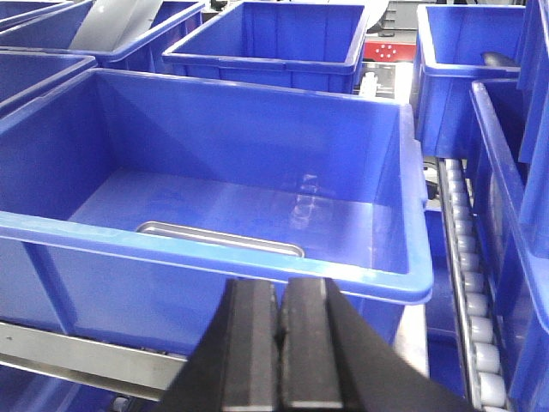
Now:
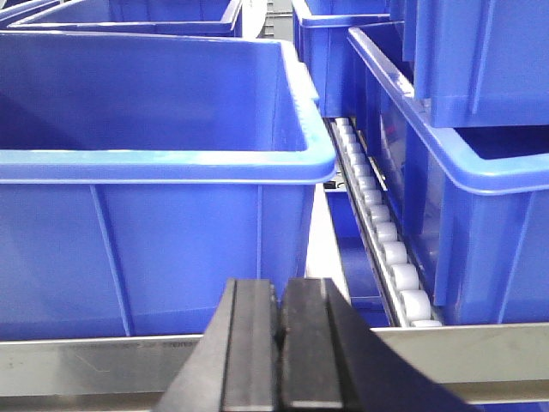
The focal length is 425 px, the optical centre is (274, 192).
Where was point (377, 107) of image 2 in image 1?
[489, 173]
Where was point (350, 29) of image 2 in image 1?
[474, 85]
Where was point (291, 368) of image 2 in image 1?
on the gripper
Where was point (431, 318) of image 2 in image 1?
[504, 407]
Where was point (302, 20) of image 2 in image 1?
[425, 66]
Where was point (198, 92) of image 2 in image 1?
[316, 139]
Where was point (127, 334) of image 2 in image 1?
hidden
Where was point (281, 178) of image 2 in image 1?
[382, 296]
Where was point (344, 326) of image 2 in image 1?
on the gripper
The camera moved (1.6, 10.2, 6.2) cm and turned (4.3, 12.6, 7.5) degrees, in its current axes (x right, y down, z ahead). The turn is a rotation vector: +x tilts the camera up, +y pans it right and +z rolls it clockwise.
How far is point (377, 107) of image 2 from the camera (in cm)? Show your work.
In image 1: (489, 173)
Lens distortion: small
Corrected for the turn = (489, 173) rotated by (-4.3, -12.6, -7.5) degrees = (380, 185)
Disparity in y = 185 − 107 = 78 px
Pixels from centre = 185 − 192 = -7 px
Depth = (focal length × move down − pixels from centre × move ahead) ÷ disparity = (425 × 10.2 − (-7) × 6.2) ÷ 78 = (4335 − (-43.4)) ÷ 78 = 4378.4 ÷ 78 = 56.1 cm
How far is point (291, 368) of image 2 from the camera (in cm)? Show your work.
In image 1: it moves with the camera, so can't triangulate
Depth ≈ 8.2 cm
